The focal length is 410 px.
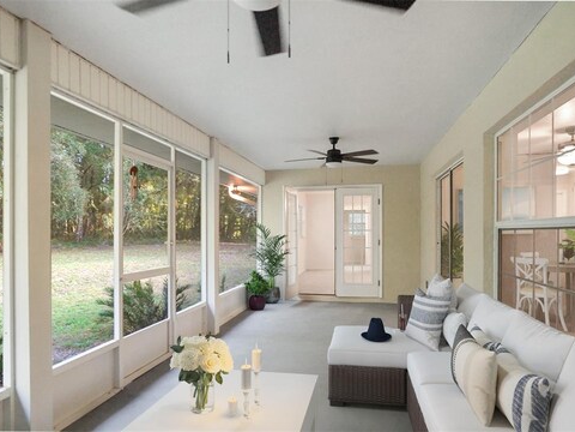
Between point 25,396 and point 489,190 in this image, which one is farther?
point 489,190

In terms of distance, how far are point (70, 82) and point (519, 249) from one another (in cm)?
354

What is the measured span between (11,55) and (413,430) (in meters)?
3.39

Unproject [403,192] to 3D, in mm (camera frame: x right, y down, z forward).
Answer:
(2147, -439, 7839)

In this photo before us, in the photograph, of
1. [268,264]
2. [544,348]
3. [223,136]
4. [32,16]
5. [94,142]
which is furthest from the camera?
[268,264]

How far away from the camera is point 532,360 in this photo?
6.38ft

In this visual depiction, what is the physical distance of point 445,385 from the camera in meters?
2.36

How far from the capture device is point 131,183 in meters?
3.76

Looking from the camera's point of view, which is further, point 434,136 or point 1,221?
point 434,136

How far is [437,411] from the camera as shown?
2.05 metres

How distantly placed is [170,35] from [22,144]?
3.70 feet

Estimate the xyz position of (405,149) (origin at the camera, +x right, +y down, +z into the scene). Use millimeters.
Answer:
(1783, -1014, 6379)

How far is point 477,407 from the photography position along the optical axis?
1912mm

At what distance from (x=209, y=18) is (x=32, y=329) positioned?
2116mm

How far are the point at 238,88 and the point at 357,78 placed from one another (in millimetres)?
1002

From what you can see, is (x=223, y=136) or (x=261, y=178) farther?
(x=261, y=178)

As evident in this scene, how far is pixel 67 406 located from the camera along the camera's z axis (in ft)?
9.12

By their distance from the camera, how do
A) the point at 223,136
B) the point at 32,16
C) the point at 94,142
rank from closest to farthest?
the point at 32,16
the point at 94,142
the point at 223,136

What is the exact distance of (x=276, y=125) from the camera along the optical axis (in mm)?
4801

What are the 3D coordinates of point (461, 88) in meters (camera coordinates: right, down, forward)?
(1.50, -1.11, 3.67)

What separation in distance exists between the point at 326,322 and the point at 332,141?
8.58 feet

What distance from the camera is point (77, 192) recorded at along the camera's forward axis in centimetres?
308

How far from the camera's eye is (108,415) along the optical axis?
2858 mm
